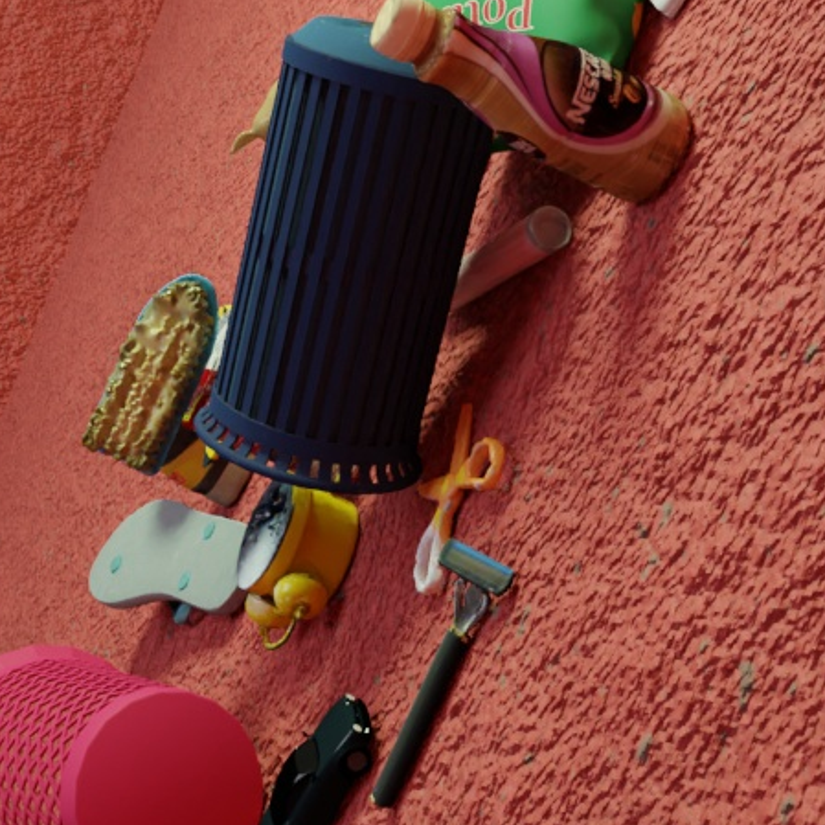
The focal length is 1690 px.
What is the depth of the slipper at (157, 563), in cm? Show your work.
Opposite edges: (90, 567), (237, 566)
Physical span parallel to the image plane: about 11.9 cm
Apparent span = sqrt((237 - 90)^2 + (567 - 566)^2) = 147 px
Depth = focal length * physical span / apparent span = 1690 * 11.9 / 147 = 136.8 cm
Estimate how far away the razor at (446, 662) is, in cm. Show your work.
Opposite edges: (501, 563), (372, 802)
Physical span parallel to the image plane: about 13.9 cm
Apparent span = sqrt((501 - 372)^2 + (802 - 563)^2) = 272 px
Depth = focal length * physical span / apparent span = 1690 * 13.9 / 272 = 86.4 cm
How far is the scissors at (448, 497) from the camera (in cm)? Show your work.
Opposite edges: (499, 440), (415, 590)
Physical span parallel to the image plane: about 9.6 cm
Apparent span = sqrt((499 - 415)^2 + (590 - 440)^2) = 172 px
Depth = focal length * physical span / apparent span = 1690 * 9.6 / 172 = 94.3 cm
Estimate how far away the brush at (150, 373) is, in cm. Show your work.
Opposite edges: (202, 276), (122, 463)
Physical span parallel to the image plane: about 13.5 cm
Apparent span = sqrt((202 - 122)^2 + (463 - 276)^2) = 203 px
Depth = focal length * physical span / apparent span = 1690 * 13.5 / 203 = 112.4 cm
